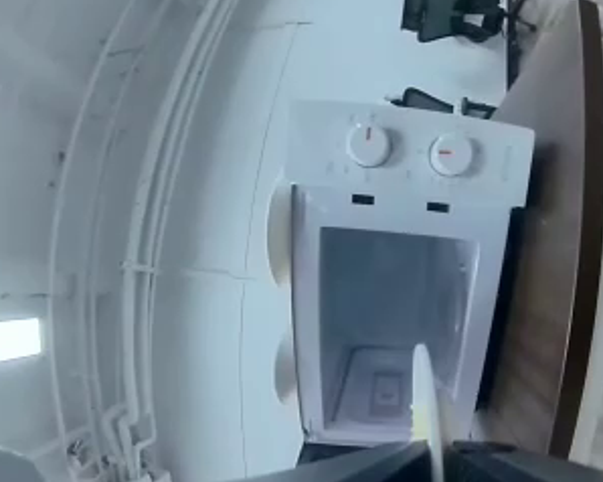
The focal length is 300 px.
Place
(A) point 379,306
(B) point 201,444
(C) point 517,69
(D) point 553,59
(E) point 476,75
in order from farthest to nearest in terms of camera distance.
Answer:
(B) point 201,444 > (E) point 476,75 > (C) point 517,69 > (A) point 379,306 > (D) point 553,59

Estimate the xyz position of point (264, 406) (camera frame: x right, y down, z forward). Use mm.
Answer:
(-381, 1302, 2417)

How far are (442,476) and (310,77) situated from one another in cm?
298.0

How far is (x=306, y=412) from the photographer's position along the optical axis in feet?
1.260

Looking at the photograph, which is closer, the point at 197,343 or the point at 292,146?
the point at 292,146

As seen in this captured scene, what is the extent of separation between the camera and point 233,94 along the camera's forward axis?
286.8cm

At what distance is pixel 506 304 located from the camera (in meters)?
0.294

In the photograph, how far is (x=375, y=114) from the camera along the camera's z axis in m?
0.269

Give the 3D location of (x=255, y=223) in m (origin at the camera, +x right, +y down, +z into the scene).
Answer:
(-0.363, -0.137, 2.626)

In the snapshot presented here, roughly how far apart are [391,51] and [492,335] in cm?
282.5

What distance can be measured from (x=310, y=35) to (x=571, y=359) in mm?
3252

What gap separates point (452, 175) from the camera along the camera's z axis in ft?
0.821

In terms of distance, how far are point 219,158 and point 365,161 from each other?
8.937ft

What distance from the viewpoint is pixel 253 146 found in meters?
2.730

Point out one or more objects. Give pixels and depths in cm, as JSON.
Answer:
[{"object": "microwave", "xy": [411, 211], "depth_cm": 30.5}]

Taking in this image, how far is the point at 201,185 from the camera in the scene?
2824 millimetres

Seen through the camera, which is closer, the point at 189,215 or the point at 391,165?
the point at 391,165

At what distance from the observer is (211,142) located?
2.856 metres
